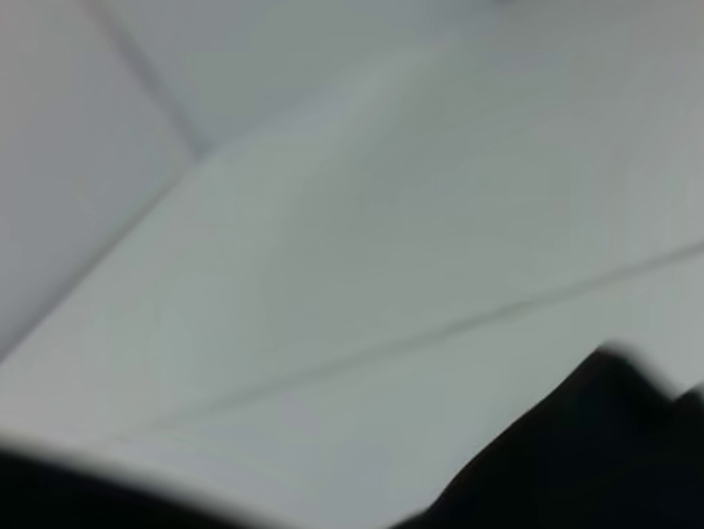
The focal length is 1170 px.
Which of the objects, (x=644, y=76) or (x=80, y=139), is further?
(x=80, y=139)

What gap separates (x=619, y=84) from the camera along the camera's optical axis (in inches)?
26.78

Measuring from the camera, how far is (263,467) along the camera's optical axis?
0.52 metres

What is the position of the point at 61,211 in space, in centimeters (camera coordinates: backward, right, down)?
(-112.9, -27.9, -5.1)

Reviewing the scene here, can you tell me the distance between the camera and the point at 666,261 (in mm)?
466

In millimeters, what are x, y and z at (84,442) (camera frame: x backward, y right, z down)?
(-708, -161, 107)

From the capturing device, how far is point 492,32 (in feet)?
3.19

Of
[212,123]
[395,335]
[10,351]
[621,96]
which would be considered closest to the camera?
[395,335]

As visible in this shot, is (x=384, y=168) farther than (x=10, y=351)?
No

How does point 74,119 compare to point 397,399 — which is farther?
point 74,119

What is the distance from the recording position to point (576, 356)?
1.455 ft

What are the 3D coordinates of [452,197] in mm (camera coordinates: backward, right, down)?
(-688, 58, -39)

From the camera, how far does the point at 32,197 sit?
1.11 m

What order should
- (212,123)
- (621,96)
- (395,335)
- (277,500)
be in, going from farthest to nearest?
(212,123) > (621,96) > (395,335) > (277,500)

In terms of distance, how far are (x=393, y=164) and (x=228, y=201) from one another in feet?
0.85

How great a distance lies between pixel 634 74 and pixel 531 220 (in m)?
0.15

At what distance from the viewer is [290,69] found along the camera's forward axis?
117.8cm

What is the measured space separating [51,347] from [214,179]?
269 mm

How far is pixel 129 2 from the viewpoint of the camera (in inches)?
47.36

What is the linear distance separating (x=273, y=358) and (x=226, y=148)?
0.64 m

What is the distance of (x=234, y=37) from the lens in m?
1.18

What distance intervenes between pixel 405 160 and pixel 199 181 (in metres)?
0.43

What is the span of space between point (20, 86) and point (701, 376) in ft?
2.88
